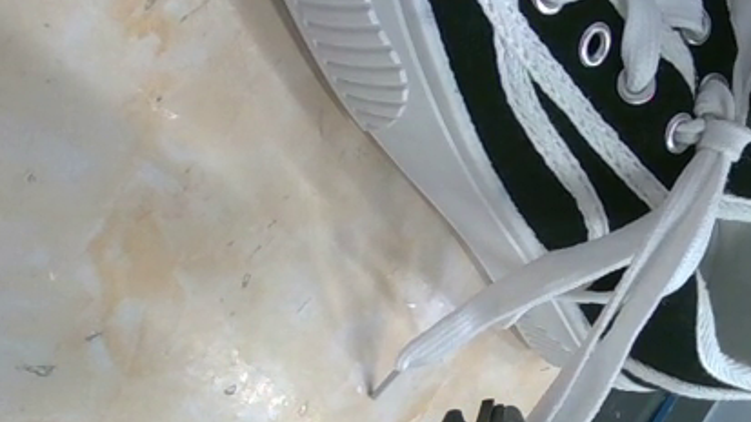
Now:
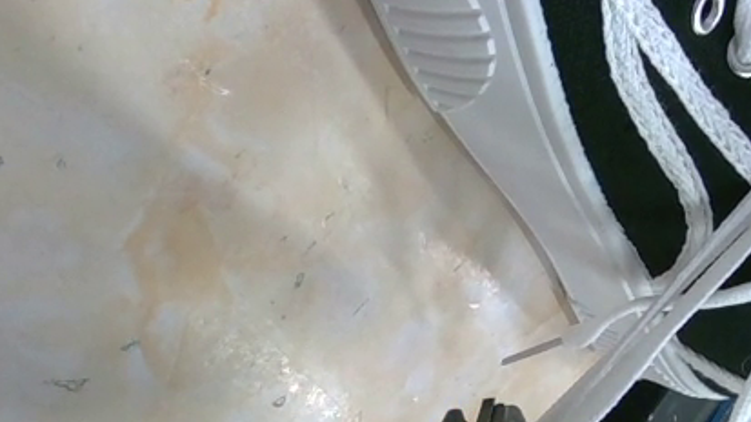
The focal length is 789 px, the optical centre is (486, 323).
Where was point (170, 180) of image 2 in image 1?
[127, 192]
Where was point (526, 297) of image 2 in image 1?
[461, 298]
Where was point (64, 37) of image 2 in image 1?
[34, 72]
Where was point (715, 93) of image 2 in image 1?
[605, 117]
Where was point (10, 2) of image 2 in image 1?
out of view
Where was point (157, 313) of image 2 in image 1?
[117, 308]
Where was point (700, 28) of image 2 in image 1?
[588, 61]
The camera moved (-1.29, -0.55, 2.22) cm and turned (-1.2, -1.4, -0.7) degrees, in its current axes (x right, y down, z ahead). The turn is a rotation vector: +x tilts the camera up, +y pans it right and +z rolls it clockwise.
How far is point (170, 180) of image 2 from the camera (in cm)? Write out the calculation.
Match in image 1: (127, 192)
Lens distortion: small
Corrected for the turn = (127, 192) rotated by (1.2, 1.4, 0.7) degrees = (150, 172)
Disparity in x = 150 - 170 = -20 px
Pixels from centre = 150 - 486 = -336 px
Depth = (focal length · move right - pixels from centre · move ahead) / disparity = (789 · (-1.29) - (-336) · 2.22) / (-20) = (-1017.81 - (-745.92)) / (-20) = -271.89 / (-20) = 13.6 cm
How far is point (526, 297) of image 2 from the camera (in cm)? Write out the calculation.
Match in image 1: (461, 298)
Lens distortion: small
Corrected for the turn = (461, 298) rotated by (1.2, 1.4, 0.7) degrees = (481, 281)
Disparity in x = 481 - 526 = -45 px
Pixels from centre = 481 - 486 = -5 px
Depth = (focal length · move right - pixels from centre · move ahead) / disparity = (789 · (-1.29) - (-5) · 2.22) / (-45) = (-1017.81 - (-11.1)) / (-45) = -1006.71 / (-45) = 22.4 cm
